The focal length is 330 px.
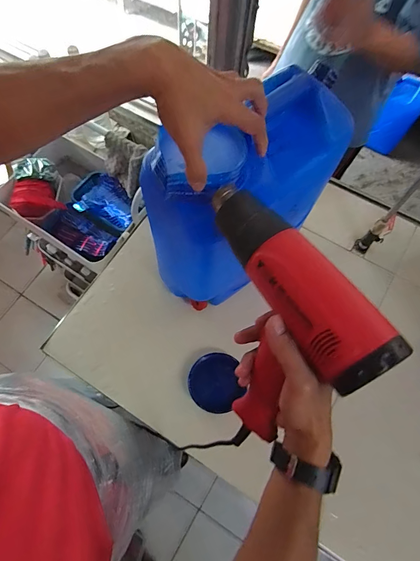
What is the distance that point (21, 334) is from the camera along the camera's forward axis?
60.95 inches

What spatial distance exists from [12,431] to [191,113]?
0.353 m

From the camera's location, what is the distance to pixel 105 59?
0.285m

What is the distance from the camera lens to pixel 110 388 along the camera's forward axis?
686 millimetres

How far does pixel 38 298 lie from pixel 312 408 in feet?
5.306

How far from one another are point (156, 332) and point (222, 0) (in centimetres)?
68.1

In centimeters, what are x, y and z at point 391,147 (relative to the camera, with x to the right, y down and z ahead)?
(114.9, -83.9, 223.7)

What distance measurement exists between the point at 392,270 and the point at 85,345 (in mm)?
758

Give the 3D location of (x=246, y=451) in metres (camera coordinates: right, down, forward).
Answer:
(0.072, 0.341, 0.646)

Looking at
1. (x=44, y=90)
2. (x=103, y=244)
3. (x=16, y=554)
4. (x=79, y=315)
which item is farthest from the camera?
(x=103, y=244)

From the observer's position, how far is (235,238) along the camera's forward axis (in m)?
0.347

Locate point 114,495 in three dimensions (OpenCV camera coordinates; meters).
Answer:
(-0.128, 0.286, 0.417)

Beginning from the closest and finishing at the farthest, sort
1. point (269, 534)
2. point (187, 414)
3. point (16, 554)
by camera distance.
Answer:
point (16, 554), point (269, 534), point (187, 414)

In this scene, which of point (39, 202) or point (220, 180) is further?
point (39, 202)

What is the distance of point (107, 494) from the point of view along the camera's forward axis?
0.403 m

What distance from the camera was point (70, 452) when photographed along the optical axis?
13.84 inches

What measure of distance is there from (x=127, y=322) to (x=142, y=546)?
926 mm

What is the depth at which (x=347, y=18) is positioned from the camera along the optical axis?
2.240ft

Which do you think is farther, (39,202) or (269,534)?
(39,202)

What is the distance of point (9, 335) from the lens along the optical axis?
60.59 inches

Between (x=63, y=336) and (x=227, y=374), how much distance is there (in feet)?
1.244

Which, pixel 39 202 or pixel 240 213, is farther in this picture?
pixel 39 202

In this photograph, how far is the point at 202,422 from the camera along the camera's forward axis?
65.0 cm
